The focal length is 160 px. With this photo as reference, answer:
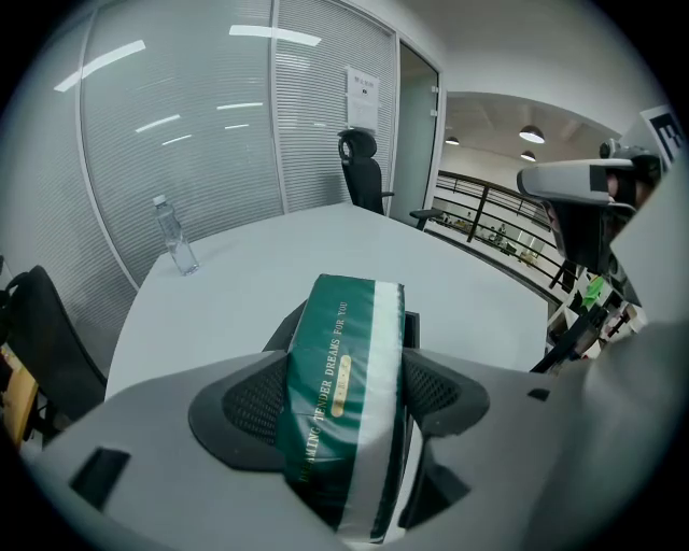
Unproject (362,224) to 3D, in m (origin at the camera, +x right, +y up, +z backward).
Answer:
(0.081, 0.200, -0.632)

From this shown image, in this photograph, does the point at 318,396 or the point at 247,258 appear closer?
the point at 318,396

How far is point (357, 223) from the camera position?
0.644 metres

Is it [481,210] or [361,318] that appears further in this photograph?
[481,210]

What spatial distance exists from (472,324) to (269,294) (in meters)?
0.409

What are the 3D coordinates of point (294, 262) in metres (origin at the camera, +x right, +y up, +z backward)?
(-0.126, 0.032, -0.417)

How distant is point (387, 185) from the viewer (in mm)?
1460

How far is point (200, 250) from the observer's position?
1.601 feet

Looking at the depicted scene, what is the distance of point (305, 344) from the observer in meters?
0.086

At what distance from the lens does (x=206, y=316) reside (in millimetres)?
265

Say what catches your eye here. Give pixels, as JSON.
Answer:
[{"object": "clear water bottle", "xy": [176, 238]}]

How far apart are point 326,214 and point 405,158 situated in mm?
1851

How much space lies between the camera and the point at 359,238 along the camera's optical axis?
527mm

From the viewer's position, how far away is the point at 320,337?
0.089m

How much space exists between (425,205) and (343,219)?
2.059m

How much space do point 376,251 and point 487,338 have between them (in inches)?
13.43

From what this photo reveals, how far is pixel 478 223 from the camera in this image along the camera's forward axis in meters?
1.876

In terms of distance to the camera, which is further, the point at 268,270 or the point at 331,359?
the point at 268,270
